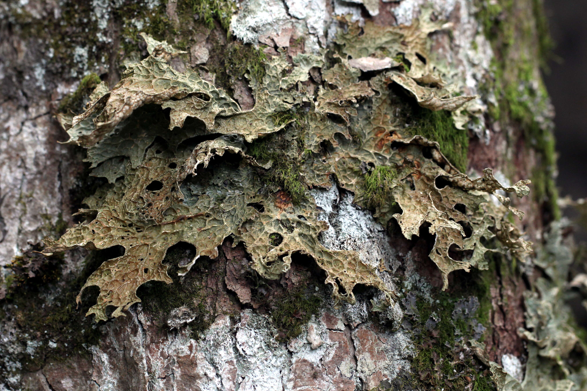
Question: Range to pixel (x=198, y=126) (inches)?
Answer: Around 8.9 inches

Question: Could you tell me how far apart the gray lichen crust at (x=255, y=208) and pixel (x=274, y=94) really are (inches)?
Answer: Around 1.6 inches

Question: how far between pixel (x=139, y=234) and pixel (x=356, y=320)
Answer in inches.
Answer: Around 3.2 inches

